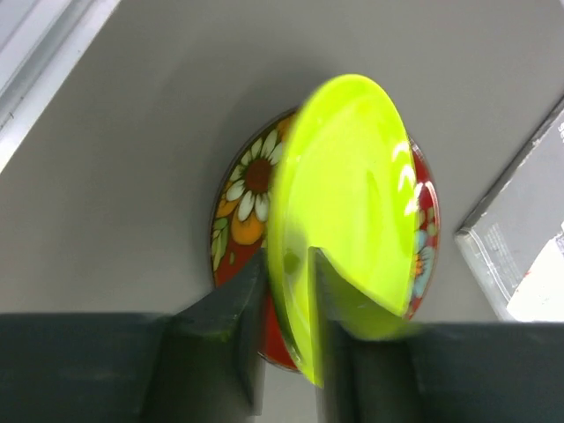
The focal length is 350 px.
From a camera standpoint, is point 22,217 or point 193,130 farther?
point 193,130

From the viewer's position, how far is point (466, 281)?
0.920ft

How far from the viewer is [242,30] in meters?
0.184

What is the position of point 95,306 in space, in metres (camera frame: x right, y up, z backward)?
(-0.091, -0.045, -0.162)

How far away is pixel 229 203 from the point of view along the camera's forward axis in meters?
0.164

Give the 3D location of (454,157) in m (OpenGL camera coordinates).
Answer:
(0.129, 0.042, -0.264)

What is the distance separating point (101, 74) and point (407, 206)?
17.5 centimetres

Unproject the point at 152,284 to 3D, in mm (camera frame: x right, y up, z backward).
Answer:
(-67, -36, -173)

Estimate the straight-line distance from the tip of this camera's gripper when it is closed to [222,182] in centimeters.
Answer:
4.7

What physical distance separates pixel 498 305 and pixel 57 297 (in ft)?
1.058

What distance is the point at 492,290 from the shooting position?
288 mm

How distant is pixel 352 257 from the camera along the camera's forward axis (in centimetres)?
18.1

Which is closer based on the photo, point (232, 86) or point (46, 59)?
point (46, 59)

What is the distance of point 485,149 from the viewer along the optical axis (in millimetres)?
279

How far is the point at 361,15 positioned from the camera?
217mm

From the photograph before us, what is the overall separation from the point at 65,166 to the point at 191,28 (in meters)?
0.091

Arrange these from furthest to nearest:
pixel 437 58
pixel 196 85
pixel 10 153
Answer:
pixel 437 58 > pixel 196 85 > pixel 10 153

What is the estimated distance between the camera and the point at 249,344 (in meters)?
0.081

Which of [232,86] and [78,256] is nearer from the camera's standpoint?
[78,256]

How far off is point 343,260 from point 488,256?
0.173 m

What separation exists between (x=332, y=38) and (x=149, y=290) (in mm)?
179

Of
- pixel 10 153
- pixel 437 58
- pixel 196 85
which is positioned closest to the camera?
pixel 10 153

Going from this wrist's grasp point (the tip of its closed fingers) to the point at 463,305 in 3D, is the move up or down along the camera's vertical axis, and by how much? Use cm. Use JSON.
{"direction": "down", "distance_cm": 5.8}

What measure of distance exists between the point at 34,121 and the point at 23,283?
0.233 feet

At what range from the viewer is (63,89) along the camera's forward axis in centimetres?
15.0

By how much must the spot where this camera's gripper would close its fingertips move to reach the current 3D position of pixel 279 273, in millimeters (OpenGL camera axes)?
(-3, -3, 25)

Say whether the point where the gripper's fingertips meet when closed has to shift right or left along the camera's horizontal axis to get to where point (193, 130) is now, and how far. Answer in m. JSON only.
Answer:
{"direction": "left", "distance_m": 0.049}
